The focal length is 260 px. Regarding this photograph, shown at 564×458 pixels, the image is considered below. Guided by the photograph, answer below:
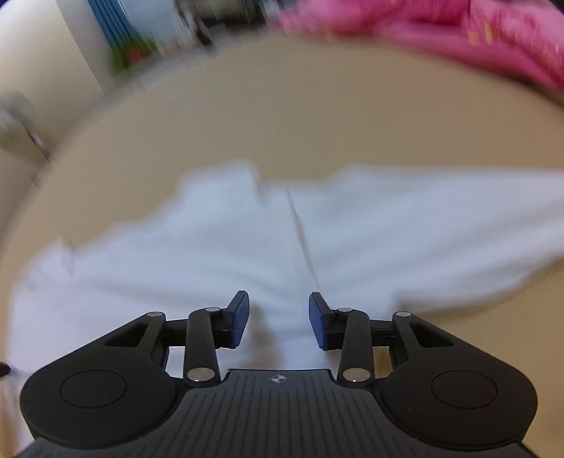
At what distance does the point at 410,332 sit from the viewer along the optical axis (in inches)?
2.96

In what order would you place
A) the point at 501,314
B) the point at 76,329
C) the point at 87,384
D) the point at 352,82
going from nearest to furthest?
the point at 87,384
the point at 501,314
the point at 76,329
the point at 352,82

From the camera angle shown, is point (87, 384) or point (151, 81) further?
point (151, 81)

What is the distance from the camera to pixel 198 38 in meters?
1.335

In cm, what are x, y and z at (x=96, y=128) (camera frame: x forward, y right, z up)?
(82.3, -76.5, 43.8)

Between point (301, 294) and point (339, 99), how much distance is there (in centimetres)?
33.8

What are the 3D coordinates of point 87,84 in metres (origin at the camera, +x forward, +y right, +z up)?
(1.280, -1.402, 1.090)

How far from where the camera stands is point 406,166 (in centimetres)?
24.8

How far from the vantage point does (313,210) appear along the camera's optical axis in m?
0.213

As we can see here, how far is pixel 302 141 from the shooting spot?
0.317 metres

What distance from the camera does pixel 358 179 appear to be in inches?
8.98

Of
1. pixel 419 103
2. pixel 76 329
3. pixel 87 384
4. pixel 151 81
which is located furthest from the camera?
pixel 151 81

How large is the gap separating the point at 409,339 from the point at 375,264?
0.092 m

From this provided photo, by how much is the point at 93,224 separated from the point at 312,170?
0.347 m

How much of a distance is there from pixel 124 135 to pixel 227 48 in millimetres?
731

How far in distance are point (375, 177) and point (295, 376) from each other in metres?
0.207

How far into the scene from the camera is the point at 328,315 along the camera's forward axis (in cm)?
9.9

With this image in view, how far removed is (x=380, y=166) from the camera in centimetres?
25.7

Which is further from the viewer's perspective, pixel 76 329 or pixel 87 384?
pixel 76 329

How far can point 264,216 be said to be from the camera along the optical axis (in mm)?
216

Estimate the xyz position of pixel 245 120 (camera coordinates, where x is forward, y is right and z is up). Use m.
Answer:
(0.399, -0.059, 0.185)

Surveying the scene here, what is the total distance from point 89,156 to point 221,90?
0.443 m

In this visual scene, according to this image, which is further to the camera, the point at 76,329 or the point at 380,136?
the point at 380,136
